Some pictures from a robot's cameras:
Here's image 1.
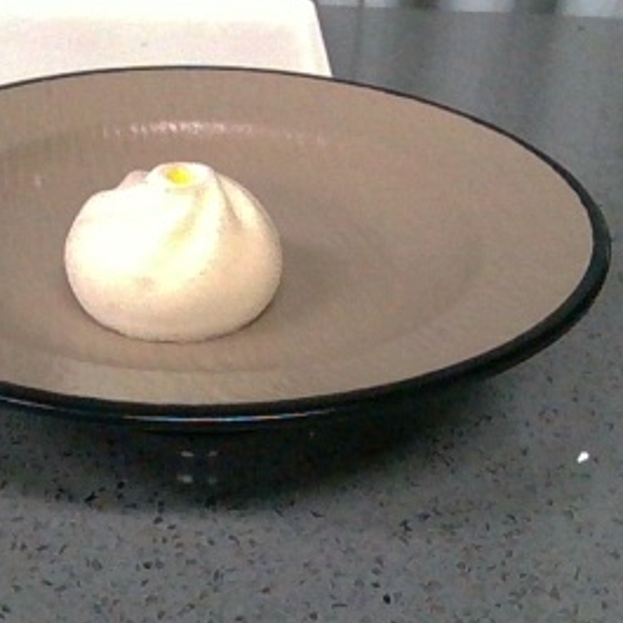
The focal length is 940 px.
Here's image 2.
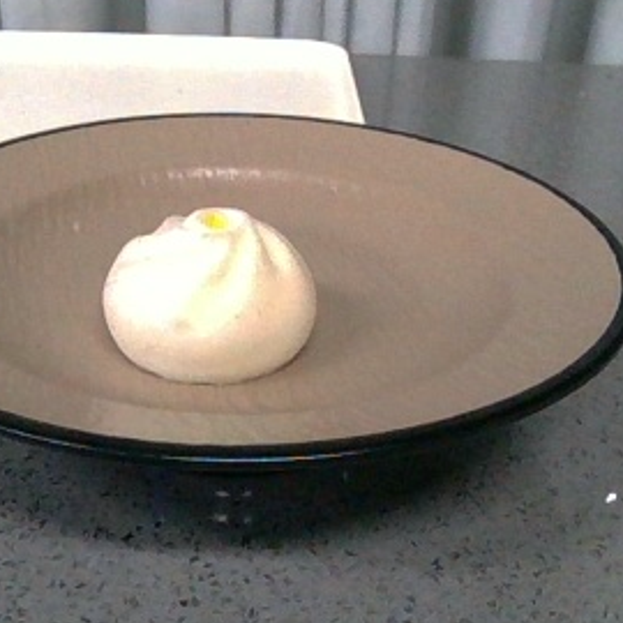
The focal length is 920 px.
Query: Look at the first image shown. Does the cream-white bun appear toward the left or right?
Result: left
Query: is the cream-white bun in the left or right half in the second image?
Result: left
